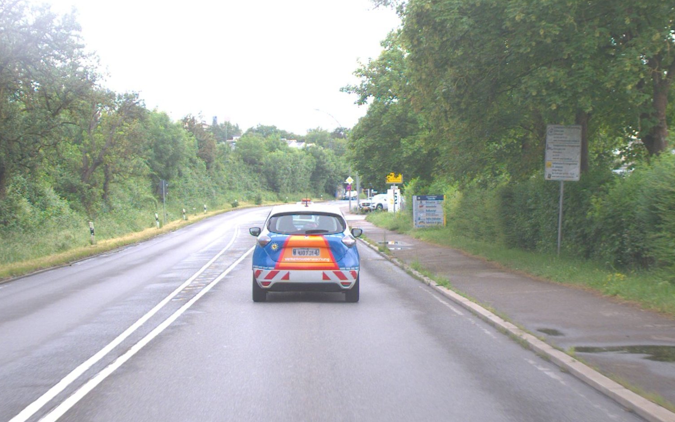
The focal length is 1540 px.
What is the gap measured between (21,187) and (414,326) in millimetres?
40397

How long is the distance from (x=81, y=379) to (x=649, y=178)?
655 inches

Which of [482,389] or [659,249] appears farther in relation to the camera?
[659,249]

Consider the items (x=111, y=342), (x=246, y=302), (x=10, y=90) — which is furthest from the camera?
(x=10, y=90)

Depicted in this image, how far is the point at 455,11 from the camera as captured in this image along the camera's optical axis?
30222mm

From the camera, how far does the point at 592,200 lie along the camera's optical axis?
33.8 m

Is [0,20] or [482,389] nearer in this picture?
[482,389]

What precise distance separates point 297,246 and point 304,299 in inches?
32.0

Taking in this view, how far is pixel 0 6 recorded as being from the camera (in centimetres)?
4727

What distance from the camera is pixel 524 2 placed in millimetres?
30228

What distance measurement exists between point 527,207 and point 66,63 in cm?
1459

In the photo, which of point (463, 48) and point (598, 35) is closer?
point (598, 35)

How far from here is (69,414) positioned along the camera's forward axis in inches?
417

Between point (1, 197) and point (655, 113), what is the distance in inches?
1146

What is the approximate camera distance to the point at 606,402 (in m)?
11.6

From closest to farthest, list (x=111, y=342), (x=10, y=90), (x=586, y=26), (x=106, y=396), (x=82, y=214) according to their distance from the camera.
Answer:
(x=106, y=396) < (x=111, y=342) < (x=586, y=26) < (x=10, y=90) < (x=82, y=214)

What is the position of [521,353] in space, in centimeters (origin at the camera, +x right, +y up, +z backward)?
(185, -142, -1544)

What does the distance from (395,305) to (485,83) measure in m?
11.6

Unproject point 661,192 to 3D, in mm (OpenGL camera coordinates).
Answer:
(5541, 314, -26369)

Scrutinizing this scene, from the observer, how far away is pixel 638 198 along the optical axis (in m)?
28.4

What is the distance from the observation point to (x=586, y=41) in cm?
2968

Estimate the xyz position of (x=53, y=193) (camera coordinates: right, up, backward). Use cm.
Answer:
(-1223, 73, -6590)

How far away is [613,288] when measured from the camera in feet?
78.7
